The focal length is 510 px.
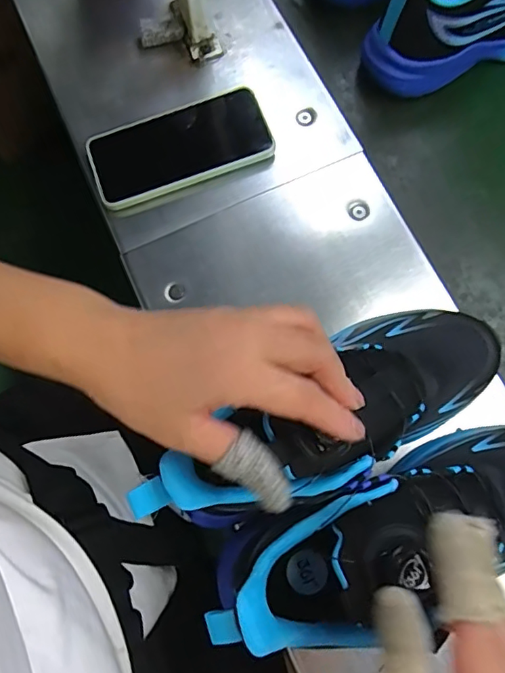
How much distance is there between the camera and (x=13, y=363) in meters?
0.25

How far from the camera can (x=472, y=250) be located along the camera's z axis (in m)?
0.47

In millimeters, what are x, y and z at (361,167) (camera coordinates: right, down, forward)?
(99, -155, 468)

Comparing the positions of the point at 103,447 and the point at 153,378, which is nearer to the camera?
the point at 153,378

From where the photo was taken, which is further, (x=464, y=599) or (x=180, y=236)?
(x=180, y=236)

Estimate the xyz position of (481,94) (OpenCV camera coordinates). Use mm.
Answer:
(226, -239, 505)

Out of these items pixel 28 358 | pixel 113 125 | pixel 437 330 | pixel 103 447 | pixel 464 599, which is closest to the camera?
pixel 464 599

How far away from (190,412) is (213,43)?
1.372ft

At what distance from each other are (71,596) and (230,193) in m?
0.34

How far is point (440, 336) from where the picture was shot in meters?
0.36

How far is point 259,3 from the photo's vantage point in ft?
1.72

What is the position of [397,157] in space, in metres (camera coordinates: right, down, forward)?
(0.139, -0.172, 0.491)

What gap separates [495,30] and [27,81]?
98.8cm

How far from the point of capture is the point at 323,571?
34.0cm

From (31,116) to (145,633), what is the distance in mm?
1184

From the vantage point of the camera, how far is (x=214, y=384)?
0.782 ft

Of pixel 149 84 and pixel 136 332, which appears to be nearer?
pixel 136 332

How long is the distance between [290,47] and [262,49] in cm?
2.8

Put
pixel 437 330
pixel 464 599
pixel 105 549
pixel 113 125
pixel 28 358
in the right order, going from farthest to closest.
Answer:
1. pixel 113 125
2. pixel 437 330
3. pixel 105 549
4. pixel 28 358
5. pixel 464 599

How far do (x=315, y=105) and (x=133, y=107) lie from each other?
0.563 feet

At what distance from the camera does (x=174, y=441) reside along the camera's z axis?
249 mm

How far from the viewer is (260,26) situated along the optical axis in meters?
0.51

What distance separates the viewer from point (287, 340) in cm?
25.3
